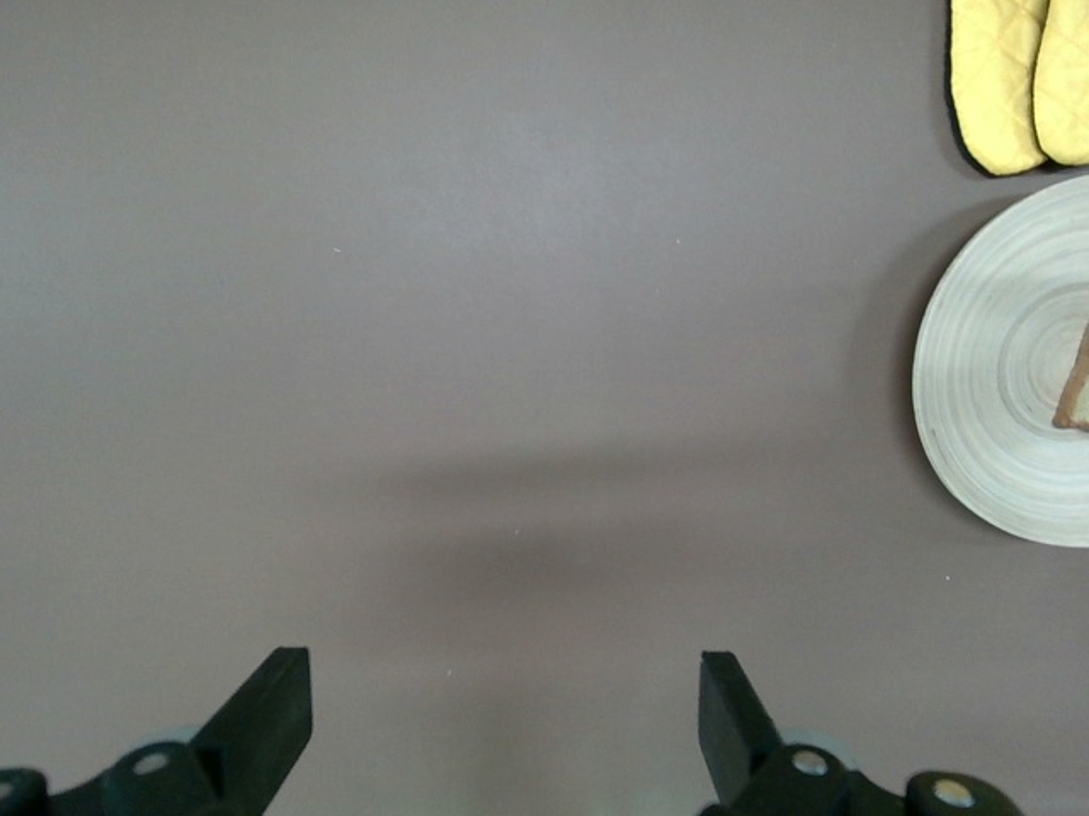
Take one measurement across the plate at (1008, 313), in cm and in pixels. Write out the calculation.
Real size ≈ 25.7 cm
Edges: (1000, 215), (1000, 527)
Size in pixels = 527 - 215 = 312 px
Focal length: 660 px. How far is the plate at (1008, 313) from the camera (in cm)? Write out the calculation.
Depth = focal length · real size / size in pixels = 660 · 25.7 / 312 = 54.4 cm
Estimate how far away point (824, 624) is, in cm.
58.9
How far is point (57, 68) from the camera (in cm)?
51.6
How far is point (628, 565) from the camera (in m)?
0.580
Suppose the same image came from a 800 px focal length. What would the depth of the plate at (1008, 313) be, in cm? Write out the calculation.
Depth = focal length · real size / size in pixels = 800 · 25.7 / 312 = 65.9 cm
